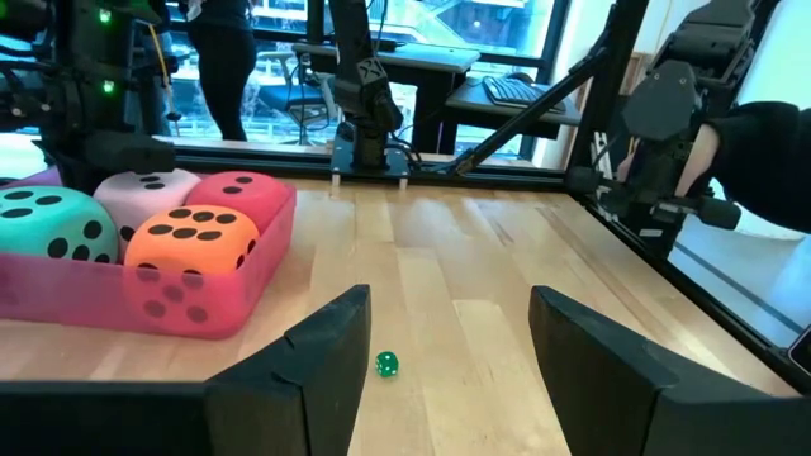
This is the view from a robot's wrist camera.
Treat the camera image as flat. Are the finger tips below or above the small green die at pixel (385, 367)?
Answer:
above
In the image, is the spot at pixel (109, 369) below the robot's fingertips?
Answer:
yes
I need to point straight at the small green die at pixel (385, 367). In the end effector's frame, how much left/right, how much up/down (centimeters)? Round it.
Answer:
left: 3 centimeters, down: 15 centimeters
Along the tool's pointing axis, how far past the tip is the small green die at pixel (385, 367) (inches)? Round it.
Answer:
approximately 7 inches
